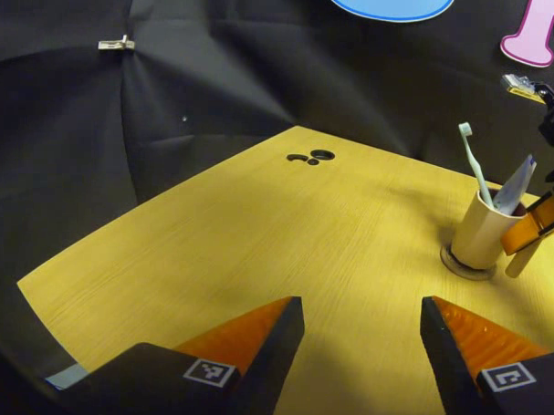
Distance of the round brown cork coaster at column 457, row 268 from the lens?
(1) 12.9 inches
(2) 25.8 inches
1
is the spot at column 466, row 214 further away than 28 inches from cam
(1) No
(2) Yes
1
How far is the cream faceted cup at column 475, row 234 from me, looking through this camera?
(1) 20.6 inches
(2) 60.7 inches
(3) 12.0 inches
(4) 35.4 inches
3
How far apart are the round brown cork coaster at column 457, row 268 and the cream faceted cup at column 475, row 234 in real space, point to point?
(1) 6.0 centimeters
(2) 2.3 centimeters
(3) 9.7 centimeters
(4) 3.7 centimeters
1
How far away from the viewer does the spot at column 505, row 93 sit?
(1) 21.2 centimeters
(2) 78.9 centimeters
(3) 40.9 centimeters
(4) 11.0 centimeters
3
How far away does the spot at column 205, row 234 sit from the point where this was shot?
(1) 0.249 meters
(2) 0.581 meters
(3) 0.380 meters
3
